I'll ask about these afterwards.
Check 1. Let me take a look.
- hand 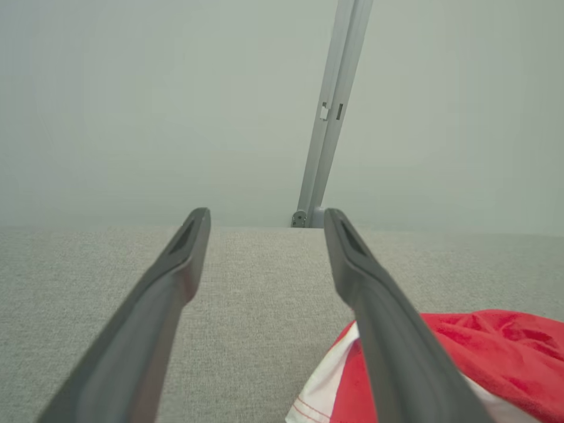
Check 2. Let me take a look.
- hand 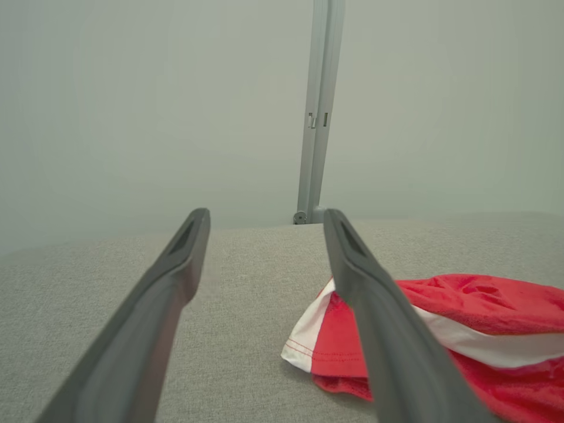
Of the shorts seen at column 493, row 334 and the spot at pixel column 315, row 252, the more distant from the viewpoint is the spot at pixel column 315, row 252.
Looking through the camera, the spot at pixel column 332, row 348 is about 24.6 cm away.
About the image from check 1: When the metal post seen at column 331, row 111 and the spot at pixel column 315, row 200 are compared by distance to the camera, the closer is the metal post seen at column 331, row 111.
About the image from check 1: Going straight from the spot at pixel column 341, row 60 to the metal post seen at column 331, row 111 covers 10.3 cm.
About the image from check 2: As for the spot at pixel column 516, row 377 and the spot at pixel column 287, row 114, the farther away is the spot at pixel column 287, row 114.
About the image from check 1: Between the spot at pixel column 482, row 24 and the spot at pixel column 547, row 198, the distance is 58.8 cm.
